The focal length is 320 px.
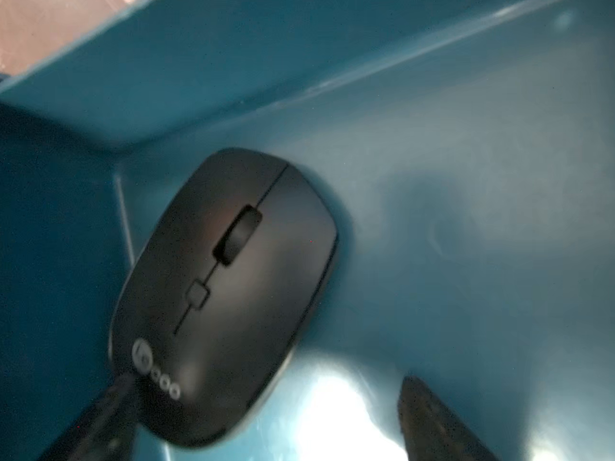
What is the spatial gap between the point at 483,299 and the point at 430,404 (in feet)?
0.104

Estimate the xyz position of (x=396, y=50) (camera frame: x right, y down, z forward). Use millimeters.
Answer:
(27, -51, 98)

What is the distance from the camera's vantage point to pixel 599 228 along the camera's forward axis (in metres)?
0.088

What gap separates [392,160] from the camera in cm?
10.2

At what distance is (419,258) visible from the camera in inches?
4.02

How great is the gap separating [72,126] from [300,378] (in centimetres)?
11.5

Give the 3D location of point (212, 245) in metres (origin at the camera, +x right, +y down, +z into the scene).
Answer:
(-0.031, 0.004, 0.101)

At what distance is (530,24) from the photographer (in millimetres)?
88

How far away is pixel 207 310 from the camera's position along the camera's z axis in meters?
0.099

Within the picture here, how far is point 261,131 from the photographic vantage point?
0.377ft

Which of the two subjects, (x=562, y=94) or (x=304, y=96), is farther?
(x=304, y=96)

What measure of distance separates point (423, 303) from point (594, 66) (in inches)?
2.79

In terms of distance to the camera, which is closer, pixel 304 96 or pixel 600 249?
pixel 600 249

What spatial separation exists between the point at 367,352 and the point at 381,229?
0.038m

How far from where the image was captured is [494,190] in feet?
0.309

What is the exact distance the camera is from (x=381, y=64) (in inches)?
3.95

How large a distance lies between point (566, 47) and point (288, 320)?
0.098 m

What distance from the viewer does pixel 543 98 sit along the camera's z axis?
0.291ft

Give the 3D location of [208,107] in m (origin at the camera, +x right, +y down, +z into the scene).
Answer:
(-0.036, -0.041, 0.111)

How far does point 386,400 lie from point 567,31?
10.8 cm
